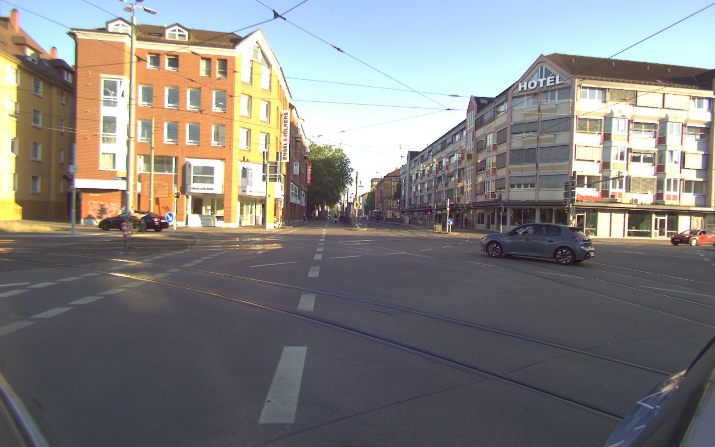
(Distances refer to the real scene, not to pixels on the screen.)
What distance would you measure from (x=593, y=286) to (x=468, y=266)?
3.22 metres

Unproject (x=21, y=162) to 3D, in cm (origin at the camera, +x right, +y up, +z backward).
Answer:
(-3278, 534, -3655)

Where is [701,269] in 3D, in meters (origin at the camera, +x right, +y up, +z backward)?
(11.58, -1.59, -12.29)

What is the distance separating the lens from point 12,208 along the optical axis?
35.6 m

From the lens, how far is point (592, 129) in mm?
39749

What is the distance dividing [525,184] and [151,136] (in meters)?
39.5

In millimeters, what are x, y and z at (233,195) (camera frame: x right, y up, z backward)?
(-11699, 2240, -36302)

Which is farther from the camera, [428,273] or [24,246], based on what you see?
[24,246]

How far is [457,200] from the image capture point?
202 feet

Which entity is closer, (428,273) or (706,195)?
(428,273)

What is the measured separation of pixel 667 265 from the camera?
1302 cm

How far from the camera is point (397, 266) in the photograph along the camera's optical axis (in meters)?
10.5

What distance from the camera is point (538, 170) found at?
136 feet

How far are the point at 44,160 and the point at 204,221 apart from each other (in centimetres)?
1942

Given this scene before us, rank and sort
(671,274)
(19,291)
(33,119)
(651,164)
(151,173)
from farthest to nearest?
(651,164), (33,119), (151,173), (671,274), (19,291)

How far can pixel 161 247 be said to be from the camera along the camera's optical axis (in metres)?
13.9

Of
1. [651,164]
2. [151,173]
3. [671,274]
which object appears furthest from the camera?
[651,164]

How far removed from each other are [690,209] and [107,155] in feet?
201

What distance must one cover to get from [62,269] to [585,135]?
45673 mm

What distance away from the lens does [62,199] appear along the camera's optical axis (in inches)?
1666

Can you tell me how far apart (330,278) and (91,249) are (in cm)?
944

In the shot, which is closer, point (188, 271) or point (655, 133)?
point (188, 271)

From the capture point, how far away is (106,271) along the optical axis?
8395 mm
